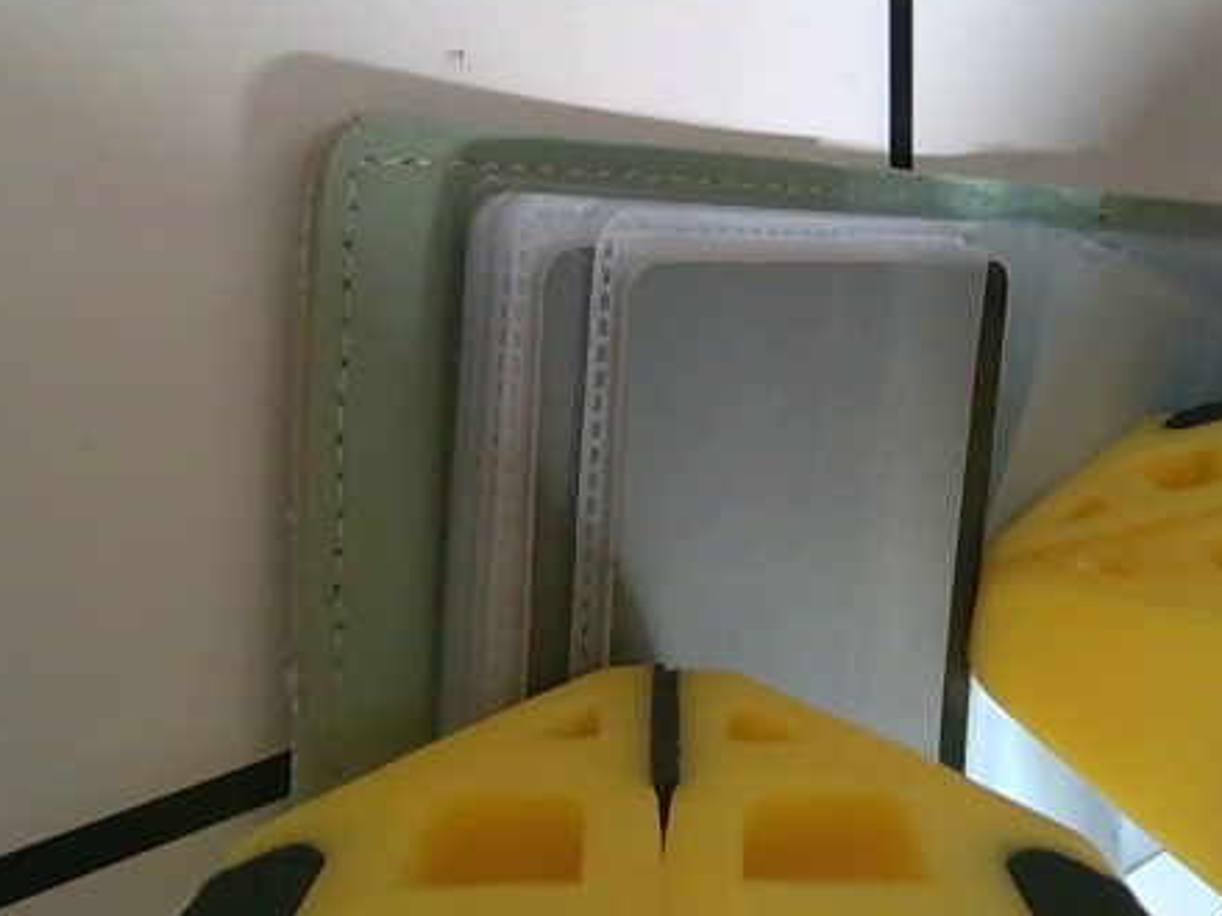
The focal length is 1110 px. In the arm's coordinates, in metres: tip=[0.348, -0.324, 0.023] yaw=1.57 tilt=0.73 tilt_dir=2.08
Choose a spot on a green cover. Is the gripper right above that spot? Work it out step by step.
Green cover: at (396, 185)
Spot straight below the gripper: (565, 663)
Error right in the image ≈ -0.018 m
Error up in the image ≈ 0.046 m
Image right, in the arm's axes = (cos(yaw), sin(yaw)) = (cos(1.57), sin(1.57)) = (0.001, 1.000)
Image up, in the arm's axes = (-sin(yaw), cos(yaw)) = (-1.000, 0.001)
Move = error right * image right + error up * image up = -0.018 * (0.001, 1.000) + 0.046 * (-1.000, 0.001) = (-0.046, -0.018) m
Goal = tip + move = (0.348, -0.324) + (-0.046, -0.018) = (0.302, -0.342) m
Distance to move = sqrt((-0.046)^2 + (-0.018)^2) = 0.049 m
Lined up (within 0.02 m)? 0.049 >= 0.02, so no
